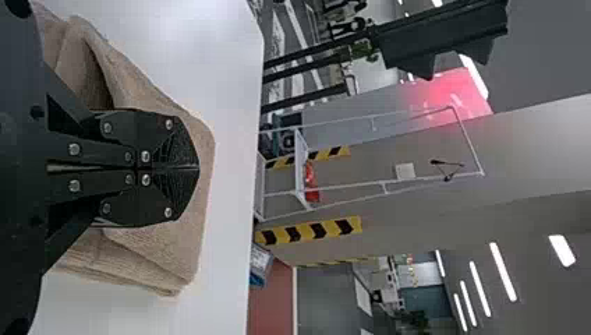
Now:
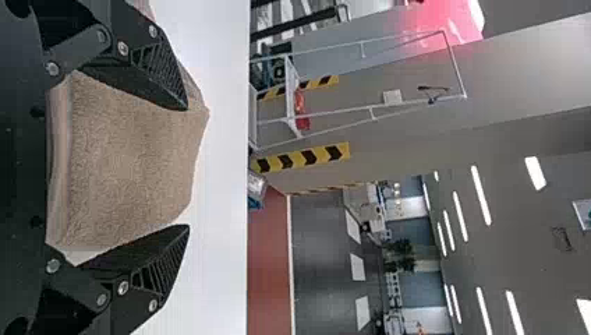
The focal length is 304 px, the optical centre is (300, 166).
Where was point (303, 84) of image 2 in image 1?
[312, 154]
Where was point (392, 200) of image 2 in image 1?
[404, 266]
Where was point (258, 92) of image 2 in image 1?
[267, 161]
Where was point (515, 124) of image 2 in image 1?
[537, 203]
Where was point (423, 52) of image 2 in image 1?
[433, 126]
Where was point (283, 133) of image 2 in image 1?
[291, 205]
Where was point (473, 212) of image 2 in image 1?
[494, 285]
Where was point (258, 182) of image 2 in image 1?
[263, 256]
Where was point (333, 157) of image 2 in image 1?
[344, 231]
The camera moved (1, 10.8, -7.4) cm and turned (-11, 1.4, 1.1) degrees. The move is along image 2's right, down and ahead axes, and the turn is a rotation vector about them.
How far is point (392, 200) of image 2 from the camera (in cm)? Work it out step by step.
Match in image 1: (404, 266)
Lens distortion: small
Without the rotation = (404, 266) rotated by (11, -1.4, -1.1) degrees = (393, 202)
Disparity in y = 202 - 200 = 2 px, too small to triangulate
Estimated depth ≈ 1270.2 cm
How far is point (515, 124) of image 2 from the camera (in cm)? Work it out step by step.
Match in image 1: (537, 203)
Lens distortion: small
Without the rotation = (537, 203) rotated by (11, -1.4, -1.1) degrees = (525, 140)
Disparity in y = 140 - 124 = 16 px
Pixels from centre = 140 - 166 = -26 px
Depth = (focal length · move down - pixels from centre · move ahead) / disparity = (304 · 10.8 - (-26) · (-7.4)) / 16 = (3283.2 - 192.4) / 16 = 3090.8 / 16 = 193.2 cm
